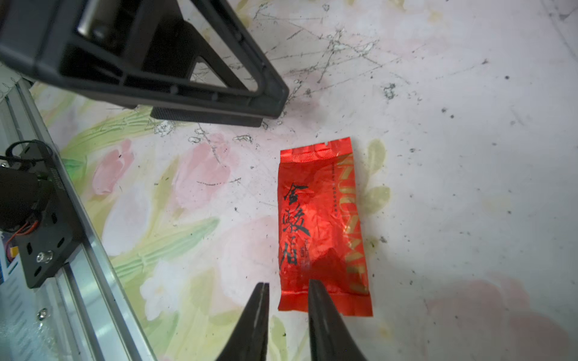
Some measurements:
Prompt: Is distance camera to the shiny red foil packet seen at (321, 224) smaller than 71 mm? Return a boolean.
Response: false

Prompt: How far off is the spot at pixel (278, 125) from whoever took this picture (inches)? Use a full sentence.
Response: Seen from the camera, the spot at pixel (278, 125) lies at a depth of 7.1 in.

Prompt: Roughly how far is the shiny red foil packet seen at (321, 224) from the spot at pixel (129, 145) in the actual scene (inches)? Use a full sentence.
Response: The 3D distance between the shiny red foil packet seen at (321, 224) and the spot at pixel (129, 145) comes to 9.6 in.

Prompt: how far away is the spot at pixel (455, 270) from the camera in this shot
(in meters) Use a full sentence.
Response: The range from the camera to the spot at pixel (455, 270) is 0.117 m.

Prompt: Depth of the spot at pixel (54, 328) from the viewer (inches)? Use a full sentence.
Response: Relative to the camera, the spot at pixel (54, 328) sits at a depth of 7.5 in.

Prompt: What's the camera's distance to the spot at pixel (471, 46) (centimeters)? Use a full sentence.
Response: The distance between the lens and the spot at pixel (471, 46) is 14.7 cm.

